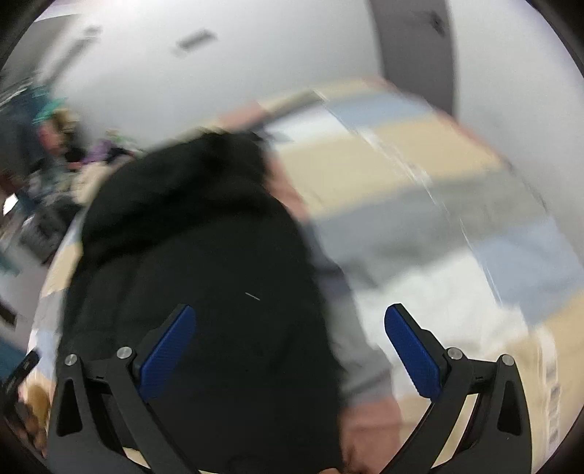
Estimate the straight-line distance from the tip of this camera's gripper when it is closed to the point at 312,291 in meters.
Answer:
0.095

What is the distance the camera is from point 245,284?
0.240m

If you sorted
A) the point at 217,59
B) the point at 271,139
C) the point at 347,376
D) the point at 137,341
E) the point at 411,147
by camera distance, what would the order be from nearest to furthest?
the point at 347,376 → the point at 137,341 → the point at 411,147 → the point at 271,139 → the point at 217,59

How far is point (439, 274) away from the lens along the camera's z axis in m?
0.223

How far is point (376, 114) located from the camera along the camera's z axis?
50.0 cm

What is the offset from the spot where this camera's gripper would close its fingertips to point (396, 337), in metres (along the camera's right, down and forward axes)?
(0.051, 0.010, -0.036)

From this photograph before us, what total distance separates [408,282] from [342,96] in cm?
67.8

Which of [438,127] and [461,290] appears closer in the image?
[461,290]

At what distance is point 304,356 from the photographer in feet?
0.555

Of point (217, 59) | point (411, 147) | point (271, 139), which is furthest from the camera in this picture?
point (217, 59)

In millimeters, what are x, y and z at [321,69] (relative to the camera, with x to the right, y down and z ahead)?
(250, -1374, 1392)

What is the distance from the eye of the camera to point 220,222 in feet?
1.042

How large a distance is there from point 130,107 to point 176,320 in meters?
2.194

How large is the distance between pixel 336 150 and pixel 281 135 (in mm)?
180

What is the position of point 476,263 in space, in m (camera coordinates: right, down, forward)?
(0.236, 0.028, 0.209)

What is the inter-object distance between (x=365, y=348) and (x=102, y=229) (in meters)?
0.456

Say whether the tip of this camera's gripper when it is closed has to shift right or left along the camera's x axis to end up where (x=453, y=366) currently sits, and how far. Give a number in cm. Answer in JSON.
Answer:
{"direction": "right", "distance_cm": 5.7}

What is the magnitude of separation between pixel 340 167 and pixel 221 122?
0.641 m

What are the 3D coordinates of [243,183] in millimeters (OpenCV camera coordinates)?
(-70, -88, 329)

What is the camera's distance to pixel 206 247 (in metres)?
0.293

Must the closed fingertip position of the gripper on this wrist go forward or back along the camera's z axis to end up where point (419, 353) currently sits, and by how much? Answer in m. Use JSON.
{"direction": "back", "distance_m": 0.060}

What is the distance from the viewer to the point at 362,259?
25.3 centimetres

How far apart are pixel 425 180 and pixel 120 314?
0.513 metres

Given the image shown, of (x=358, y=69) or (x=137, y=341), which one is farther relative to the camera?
(x=358, y=69)

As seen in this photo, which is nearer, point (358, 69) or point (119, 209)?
point (119, 209)

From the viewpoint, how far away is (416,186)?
0.308 m

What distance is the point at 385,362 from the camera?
175 millimetres
